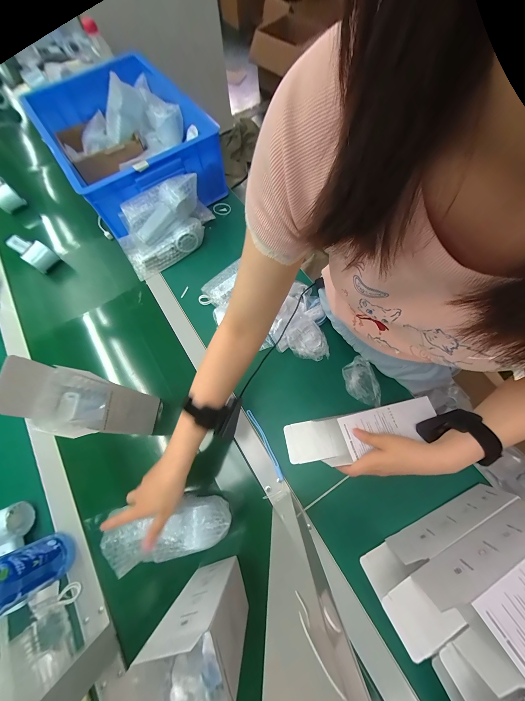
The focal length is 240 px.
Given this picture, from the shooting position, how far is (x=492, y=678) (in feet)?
0.85

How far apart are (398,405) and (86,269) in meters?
0.81

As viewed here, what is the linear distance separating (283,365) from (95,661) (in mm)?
513

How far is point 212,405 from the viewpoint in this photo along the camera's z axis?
0.34 meters

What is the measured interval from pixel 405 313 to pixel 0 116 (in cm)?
143.0

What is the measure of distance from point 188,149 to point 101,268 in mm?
385

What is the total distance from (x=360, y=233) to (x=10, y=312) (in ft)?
2.76

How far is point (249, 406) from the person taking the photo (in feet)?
1.67

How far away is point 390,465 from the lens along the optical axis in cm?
33.6

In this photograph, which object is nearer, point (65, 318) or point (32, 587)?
point (32, 587)

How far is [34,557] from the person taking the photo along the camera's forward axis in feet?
1.17

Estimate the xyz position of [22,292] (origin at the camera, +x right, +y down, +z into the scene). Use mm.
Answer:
(-609, -148, 613)

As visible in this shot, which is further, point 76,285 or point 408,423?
point 76,285

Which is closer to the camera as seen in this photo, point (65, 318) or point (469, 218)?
point (469, 218)

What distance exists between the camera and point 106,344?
24.96 inches

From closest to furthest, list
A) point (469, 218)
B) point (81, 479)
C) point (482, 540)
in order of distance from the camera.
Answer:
point (469, 218)
point (482, 540)
point (81, 479)

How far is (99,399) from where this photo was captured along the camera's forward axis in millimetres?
367

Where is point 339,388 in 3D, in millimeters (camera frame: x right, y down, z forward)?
(163, 80, 509)

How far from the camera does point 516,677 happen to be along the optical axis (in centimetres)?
25.0

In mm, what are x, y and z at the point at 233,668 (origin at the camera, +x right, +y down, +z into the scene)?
(-33, 364, 277)

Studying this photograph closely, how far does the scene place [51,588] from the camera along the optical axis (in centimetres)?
39.5

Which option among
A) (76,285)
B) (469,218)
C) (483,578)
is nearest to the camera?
(469,218)

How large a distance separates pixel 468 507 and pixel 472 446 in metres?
0.17
